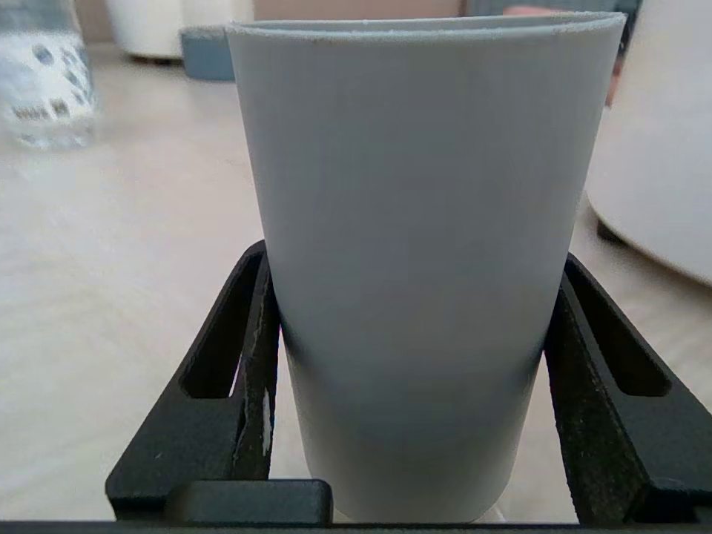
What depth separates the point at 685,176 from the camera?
23.0 cm

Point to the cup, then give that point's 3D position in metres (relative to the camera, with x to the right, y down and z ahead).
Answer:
[416,244], at (0.009, -0.003, 0.072)

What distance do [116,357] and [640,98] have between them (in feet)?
0.921

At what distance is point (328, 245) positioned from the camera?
0.077 m

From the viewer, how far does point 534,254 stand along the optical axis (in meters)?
0.078

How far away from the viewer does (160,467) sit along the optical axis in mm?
66

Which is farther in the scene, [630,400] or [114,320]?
[114,320]

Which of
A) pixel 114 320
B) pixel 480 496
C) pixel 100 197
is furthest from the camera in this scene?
pixel 100 197

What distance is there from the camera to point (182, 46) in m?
0.651

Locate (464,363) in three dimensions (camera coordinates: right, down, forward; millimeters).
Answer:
(19, 17, 86)

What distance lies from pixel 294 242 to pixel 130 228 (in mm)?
253

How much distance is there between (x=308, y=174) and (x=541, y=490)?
0.136 m

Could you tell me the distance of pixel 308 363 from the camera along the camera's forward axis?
100 millimetres

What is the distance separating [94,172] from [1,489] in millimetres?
282

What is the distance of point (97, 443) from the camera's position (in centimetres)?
16.3

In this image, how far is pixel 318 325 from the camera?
0.090 m

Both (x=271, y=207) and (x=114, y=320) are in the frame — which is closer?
(x=271, y=207)

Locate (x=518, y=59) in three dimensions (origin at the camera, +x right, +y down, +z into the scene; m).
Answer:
(0.020, -0.025, 0.058)
